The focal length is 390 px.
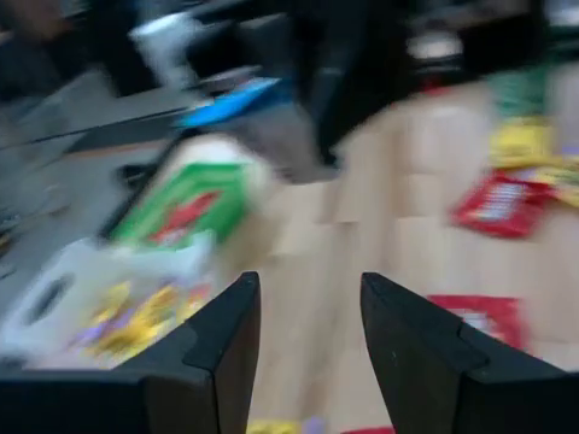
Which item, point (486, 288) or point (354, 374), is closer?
point (354, 374)

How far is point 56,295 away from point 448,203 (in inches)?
17.03

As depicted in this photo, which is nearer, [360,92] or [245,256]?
[360,92]

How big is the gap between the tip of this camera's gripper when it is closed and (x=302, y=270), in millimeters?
301

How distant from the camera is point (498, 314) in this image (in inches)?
12.07

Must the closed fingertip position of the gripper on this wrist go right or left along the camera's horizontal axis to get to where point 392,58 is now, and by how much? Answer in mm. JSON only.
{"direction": "right", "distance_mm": 41}

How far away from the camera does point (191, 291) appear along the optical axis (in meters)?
0.330

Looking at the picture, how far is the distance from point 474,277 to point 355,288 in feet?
0.339

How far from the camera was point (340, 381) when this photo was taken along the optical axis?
1.007 ft

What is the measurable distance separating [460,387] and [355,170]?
0.465 meters

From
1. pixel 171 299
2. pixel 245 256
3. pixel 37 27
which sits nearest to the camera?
pixel 171 299

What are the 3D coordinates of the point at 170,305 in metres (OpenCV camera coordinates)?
(-0.122, 0.091, 0.396)

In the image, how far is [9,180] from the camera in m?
3.545

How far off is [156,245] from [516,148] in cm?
40.4

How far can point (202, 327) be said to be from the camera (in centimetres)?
7.2

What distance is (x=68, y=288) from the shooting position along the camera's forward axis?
1.388ft

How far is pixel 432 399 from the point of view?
6.8 cm

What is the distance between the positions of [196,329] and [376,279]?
51 millimetres

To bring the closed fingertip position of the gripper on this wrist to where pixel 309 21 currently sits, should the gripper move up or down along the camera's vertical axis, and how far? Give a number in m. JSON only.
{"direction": "up", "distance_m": 0.118}

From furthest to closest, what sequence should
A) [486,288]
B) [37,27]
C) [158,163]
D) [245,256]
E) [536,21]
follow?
[37,27] → [158,163] → [245,256] → [486,288] → [536,21]

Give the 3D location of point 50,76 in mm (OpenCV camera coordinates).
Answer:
(-2940, -1726, 4673)

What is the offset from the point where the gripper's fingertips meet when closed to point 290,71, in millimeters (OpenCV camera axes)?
(-6, -90, 78)

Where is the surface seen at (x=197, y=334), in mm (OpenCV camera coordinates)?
(-16, 21, 69)

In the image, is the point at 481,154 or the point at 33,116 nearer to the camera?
the point at 481,154

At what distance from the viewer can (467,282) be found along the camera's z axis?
0.338m

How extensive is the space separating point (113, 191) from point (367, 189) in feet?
8.804

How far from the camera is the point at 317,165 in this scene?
0.157 meters
